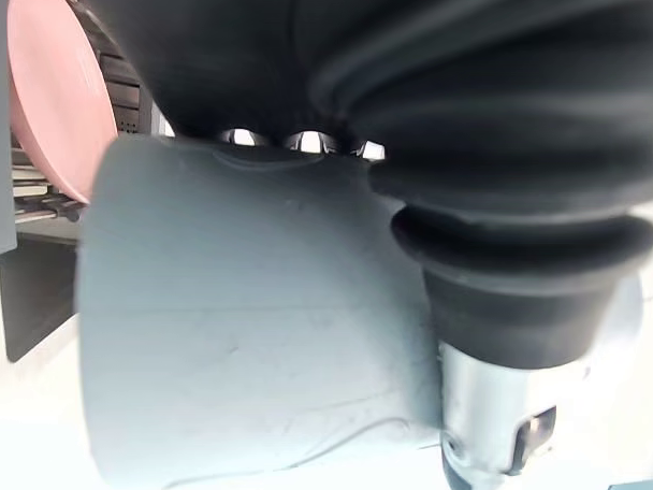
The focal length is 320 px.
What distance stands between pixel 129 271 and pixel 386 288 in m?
0.06

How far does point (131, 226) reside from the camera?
73 mm

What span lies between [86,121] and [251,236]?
0.39 m

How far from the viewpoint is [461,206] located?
2.02 inches

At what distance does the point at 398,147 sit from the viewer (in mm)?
59

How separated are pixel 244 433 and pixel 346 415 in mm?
22

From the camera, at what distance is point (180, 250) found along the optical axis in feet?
0.24

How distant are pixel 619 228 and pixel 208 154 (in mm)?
86

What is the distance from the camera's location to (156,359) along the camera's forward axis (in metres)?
0.07

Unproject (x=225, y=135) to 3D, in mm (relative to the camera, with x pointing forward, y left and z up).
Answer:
(93, 28, 30)

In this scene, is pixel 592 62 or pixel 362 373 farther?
pixel 362 373

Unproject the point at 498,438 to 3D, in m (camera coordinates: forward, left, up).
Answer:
(0.069, -0.038, -0.043)

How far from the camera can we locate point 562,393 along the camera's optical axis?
0.07 meters

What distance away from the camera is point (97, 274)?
0.223ft

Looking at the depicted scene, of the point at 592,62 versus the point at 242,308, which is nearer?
the point at 592,62

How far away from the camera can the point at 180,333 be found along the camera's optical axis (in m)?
0.07

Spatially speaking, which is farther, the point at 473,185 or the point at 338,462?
the point at 338,462

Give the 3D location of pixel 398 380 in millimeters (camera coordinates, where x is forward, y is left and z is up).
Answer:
(75, -17, -32)

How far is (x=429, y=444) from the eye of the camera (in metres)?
0.08

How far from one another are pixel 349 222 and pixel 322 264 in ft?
0.04

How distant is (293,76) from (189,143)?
3.3 centimetres
